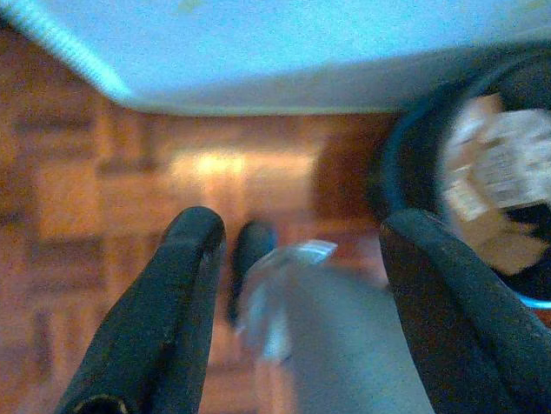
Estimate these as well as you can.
### Say which is nearer to the lens: pixel [94, 143] or pixel [447, 43]. Reply in plain English.
Pixel [94, 143] and pixel [447, 43] differ in depth, and the closer of them is pixel [447, 43].

### How far is pixel [71, 210] from pixel [94, 143]? Reply in plain English.
The direct distance between pixel [71, 210] and pixel [94, 143] works out to 4.5 inches.

### Is pixel [71, 210] more distant from the camera than 18 inches?
Yes.

### Is pixel [516, 260] farther from the camera than pixel [228, 363]?
No.

### Quick one: depth of pixel [111, 259]? Reply in plain English.
Pixel [111, 259] has a depth from the camera of 23.1 inches.

### What's the camera depth reading for pixel [278, 399]? Reply in plain English.
The distance between the lens and pixel [278, 399] is 25.1 inches.

